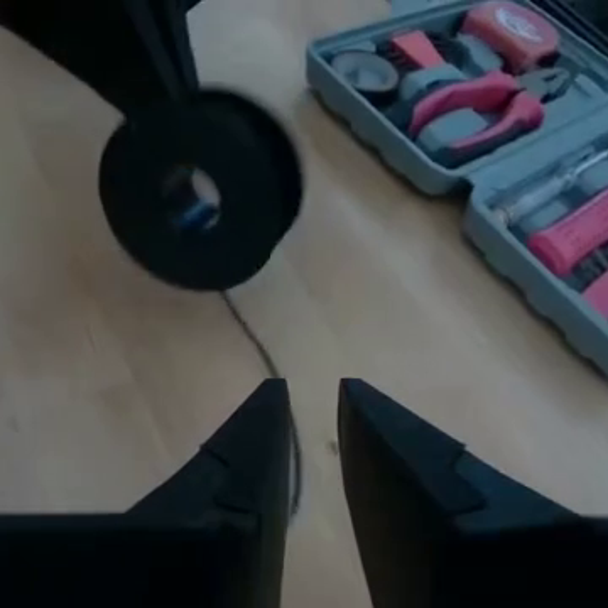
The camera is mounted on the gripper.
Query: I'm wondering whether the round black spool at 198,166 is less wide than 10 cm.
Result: Yes.
